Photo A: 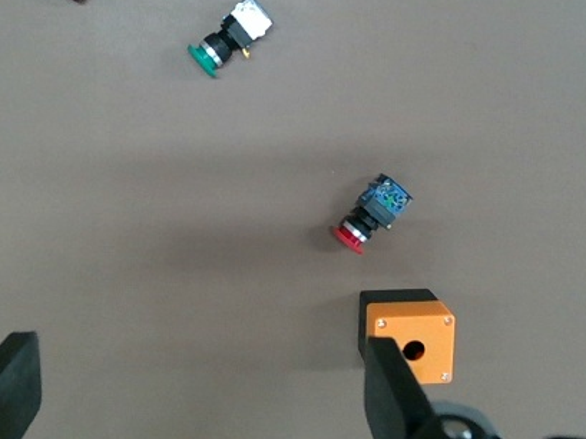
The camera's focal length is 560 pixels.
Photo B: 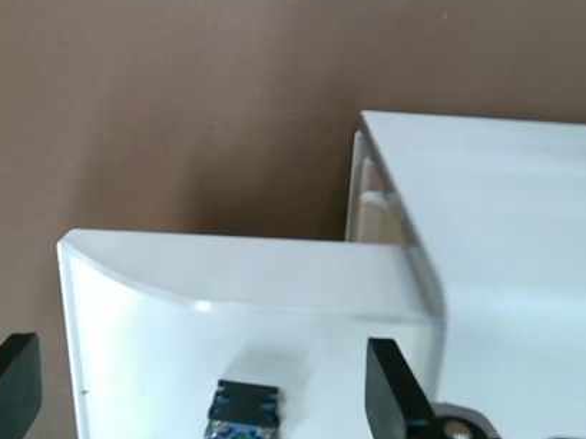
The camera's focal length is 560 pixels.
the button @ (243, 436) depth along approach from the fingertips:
0.09 m
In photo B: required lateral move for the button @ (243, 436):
Right
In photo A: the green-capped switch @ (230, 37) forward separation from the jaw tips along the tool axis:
0.36 m
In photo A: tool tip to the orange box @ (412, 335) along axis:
0.34 m
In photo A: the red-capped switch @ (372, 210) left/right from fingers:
Right by 0.14 m
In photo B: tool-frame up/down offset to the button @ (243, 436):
Down by 0.09 m
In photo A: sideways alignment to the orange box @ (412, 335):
Right by 0.17 m
